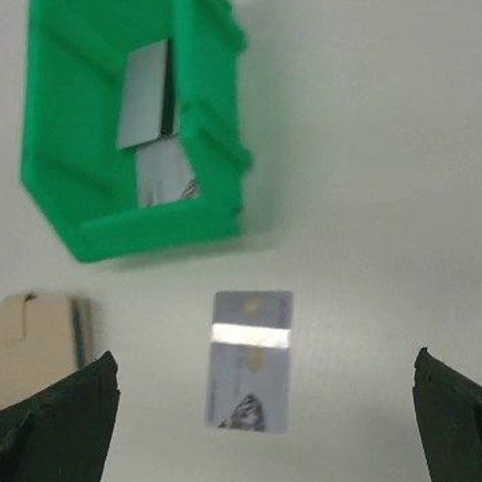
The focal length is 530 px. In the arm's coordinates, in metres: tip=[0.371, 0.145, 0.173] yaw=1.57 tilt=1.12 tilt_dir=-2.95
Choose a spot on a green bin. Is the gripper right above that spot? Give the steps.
Green bin: at (89, 20)
Going straight down, the gripper lands at: (381, 389)
Offset right in the picture: about -0.176 m
Offset up in the picture: about 0.252 m
Picture right, in the arm's axes = (cos(yaw), sin(yaw)) = (cos(1.57), sin(1.57)) = (0.001, 1.000)
Picture up, in the arm's axes = (-sin(yaw), cos(yaw)) = (-1.000, 0.001)
Move = offset right * picture right + offset up * picture up = -0.176 * (0.001, 1.000) + 0.252 * (-1.000, 0.001) = (-0.252, -0.176) m
Target = tip + move = (0.371, 0.145) + (-0.252, -0.176) = (0.119, -0.031) m
Length of the move = sqrt((-0.252)^2 + (-0.176)^2) = 0.307 m
Lined up (within 0.02 m)? 0.307 >= 0.02, so no
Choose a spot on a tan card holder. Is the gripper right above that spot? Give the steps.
Tan card holder: at (27, 343)
Going straight down, the gripper lands at: (381, 389)
Offset right in the picture: about -0.241 m
Offset up in the picture: about 0.038 m
Picture right, in the arm's axes = (cos(yaw), sin(yaw)) = (cos(1.57), sin(1.57)) = (0.001, 1.000)
Picture up, in the arm's axes = (-sin(yaw), cos(yaw)) = (-1.000, 0.001)
Move = offset right * picture right + offset up * picture up = -0.241 * (0.001, 1.000) + 0.038 * (-1.000, 0.001) = (-0.038, -0.241) m
Target = tip + move = (0.371, 0.145) + (-0.038, -0.241) = (0.333, -0.096) m
Length of the move = sqrt((-0.038)^2 + (-0.241)^2) = 0.244 m
Lined up (within 0.02 m)? 0.244 >= 0.02, so no
